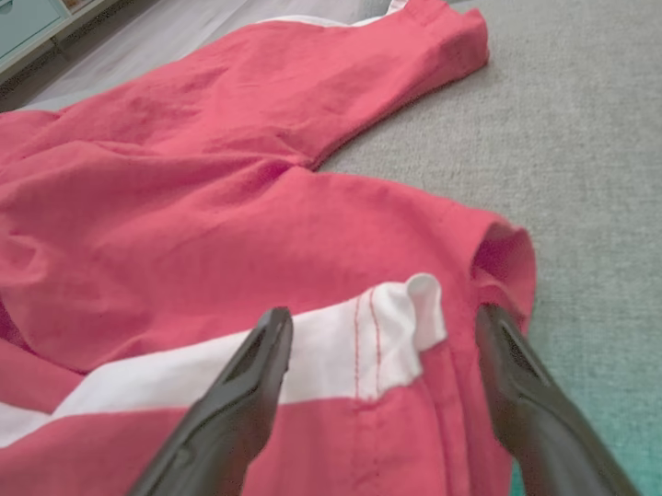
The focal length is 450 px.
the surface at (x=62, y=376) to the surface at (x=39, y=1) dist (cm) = 235
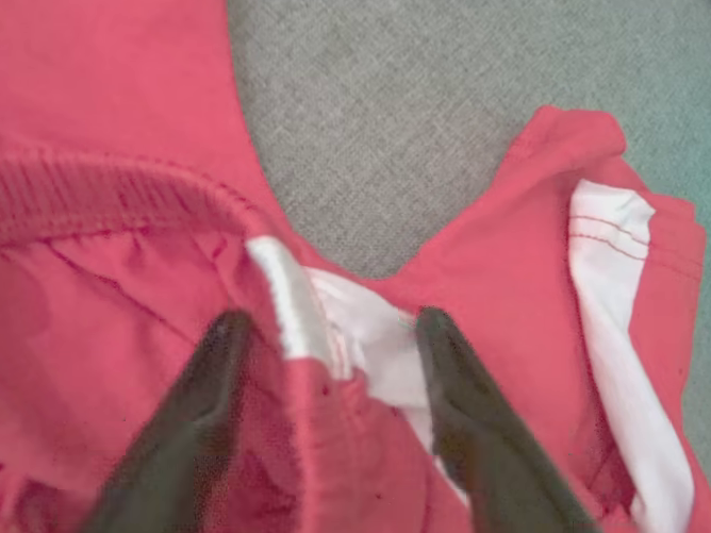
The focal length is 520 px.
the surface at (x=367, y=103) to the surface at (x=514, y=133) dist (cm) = 5
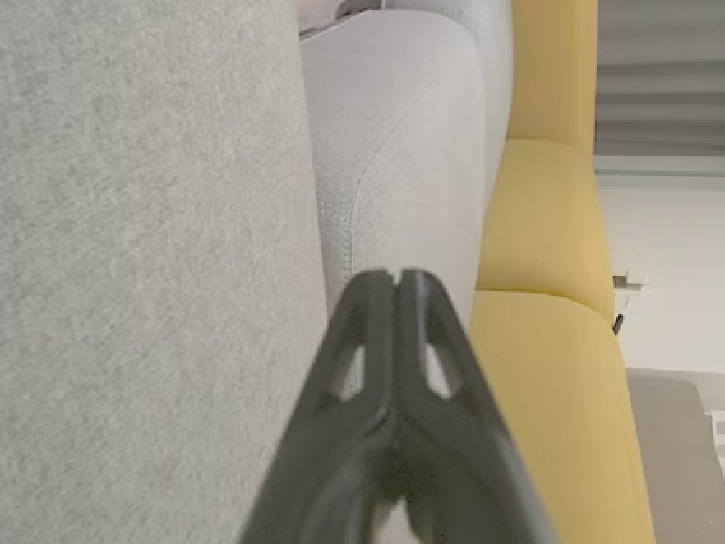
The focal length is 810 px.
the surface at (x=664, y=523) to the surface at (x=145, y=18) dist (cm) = 158
